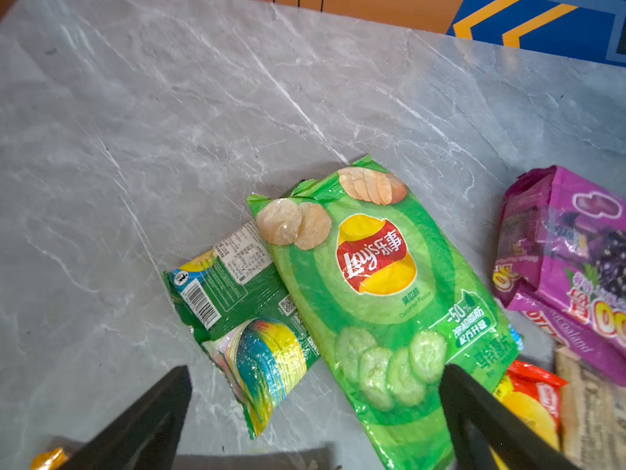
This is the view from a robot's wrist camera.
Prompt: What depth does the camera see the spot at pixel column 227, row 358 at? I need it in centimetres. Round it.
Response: 20 cm

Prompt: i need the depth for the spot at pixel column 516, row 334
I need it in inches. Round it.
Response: 9 in

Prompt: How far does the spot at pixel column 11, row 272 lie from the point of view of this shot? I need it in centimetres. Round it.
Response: 22 cm

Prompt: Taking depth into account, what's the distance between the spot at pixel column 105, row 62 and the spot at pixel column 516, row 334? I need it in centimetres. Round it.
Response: 51 cm

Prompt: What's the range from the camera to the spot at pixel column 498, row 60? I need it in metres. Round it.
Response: 0.39 m

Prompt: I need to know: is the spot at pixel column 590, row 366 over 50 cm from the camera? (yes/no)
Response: No

